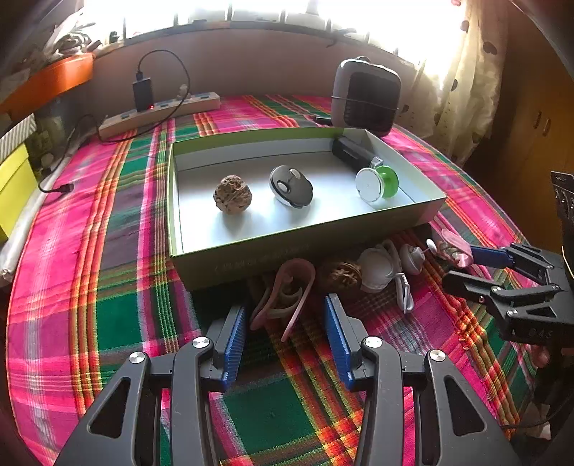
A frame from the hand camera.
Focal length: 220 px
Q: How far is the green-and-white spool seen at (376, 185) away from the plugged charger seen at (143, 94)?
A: Roughly 17.0 inches in a straight line.
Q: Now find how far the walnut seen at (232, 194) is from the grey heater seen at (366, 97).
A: Roughly 11.2 inches in a straight line.
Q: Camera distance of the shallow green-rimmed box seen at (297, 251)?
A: The shallow green-rimmed box seen at (297, 251) sits about 5.3 inches away.
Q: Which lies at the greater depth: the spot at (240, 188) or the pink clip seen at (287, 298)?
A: The spot at (240, 188).
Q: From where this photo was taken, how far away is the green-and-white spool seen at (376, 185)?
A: 7.2 inches or so.
